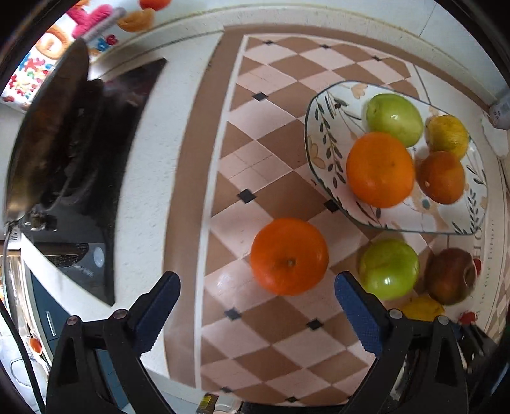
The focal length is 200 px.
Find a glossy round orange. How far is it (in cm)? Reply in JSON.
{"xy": [289, 258], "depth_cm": 13.1}
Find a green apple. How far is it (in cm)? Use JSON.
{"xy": [390, 263], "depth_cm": 12.1}
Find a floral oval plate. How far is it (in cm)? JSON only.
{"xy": [335, 121], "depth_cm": 16.9}
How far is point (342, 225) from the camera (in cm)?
17.2
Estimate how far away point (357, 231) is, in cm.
16.9
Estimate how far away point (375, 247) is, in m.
0.14
